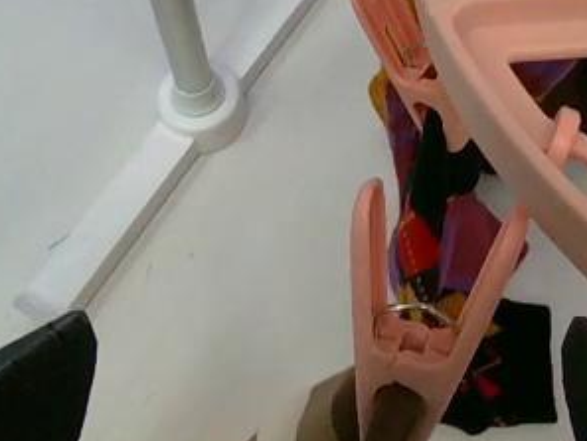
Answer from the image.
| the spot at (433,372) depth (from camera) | 17.6 centimetres |
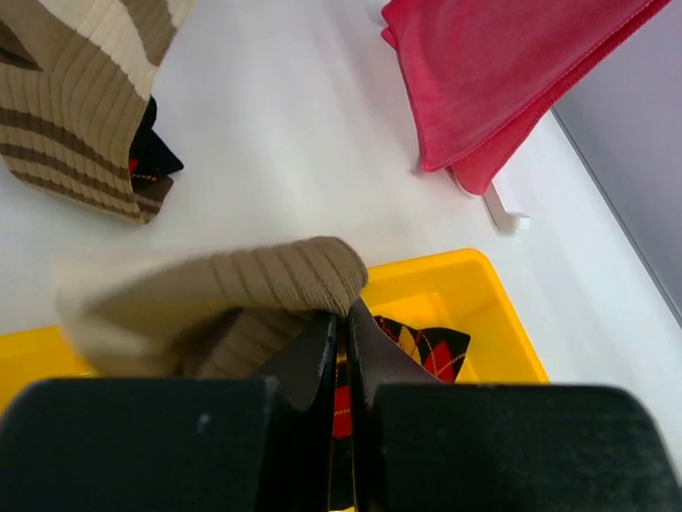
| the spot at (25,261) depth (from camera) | 28.3 centimetres |
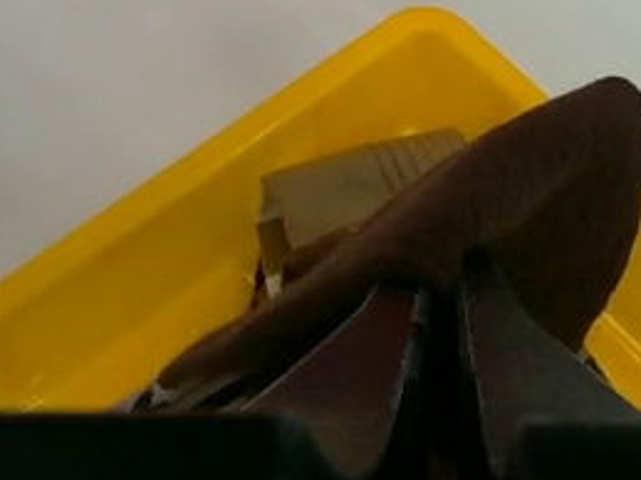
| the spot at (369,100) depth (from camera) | 34.1 centimetres |
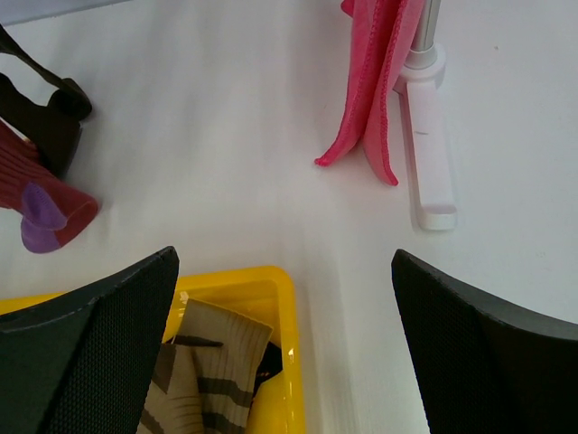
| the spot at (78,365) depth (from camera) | 8.1 centimetres |
